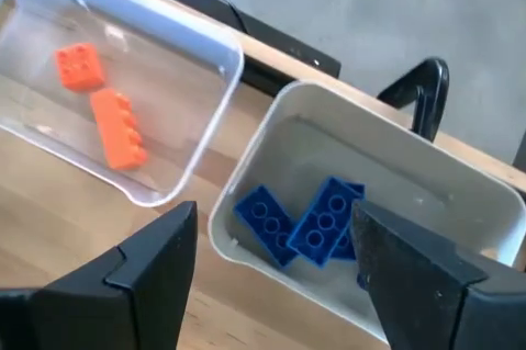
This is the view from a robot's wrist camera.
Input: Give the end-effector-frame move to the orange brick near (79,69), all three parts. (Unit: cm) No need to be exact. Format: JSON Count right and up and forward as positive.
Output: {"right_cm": -15, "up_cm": 2, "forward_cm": 22}
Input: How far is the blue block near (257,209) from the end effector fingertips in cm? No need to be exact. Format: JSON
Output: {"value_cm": 19}
